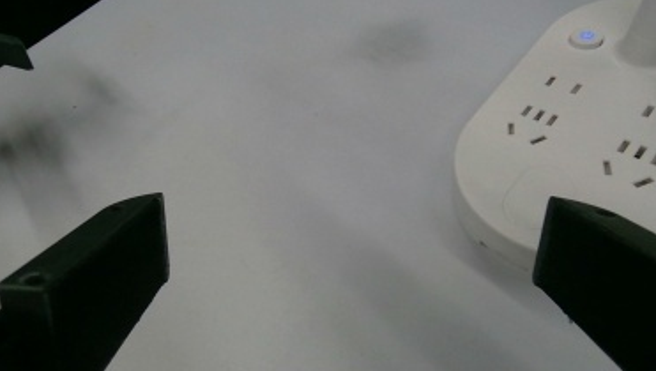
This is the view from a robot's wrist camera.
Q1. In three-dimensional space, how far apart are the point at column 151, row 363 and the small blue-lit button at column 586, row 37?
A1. 29.8 centimetres.

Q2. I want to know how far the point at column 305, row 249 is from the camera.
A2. 22.3 centimetres.

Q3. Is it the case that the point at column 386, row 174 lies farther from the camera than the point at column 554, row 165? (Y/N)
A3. Y.

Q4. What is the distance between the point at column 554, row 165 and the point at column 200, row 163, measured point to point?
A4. 22.3 centimetres.

